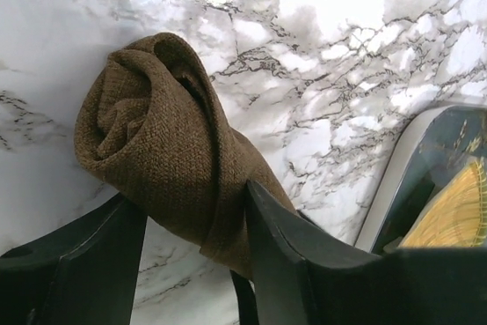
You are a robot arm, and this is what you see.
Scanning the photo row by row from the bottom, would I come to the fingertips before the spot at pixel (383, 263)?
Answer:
no
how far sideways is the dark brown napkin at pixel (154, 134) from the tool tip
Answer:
left 12 millimetres
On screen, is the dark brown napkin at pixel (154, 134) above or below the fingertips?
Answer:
above
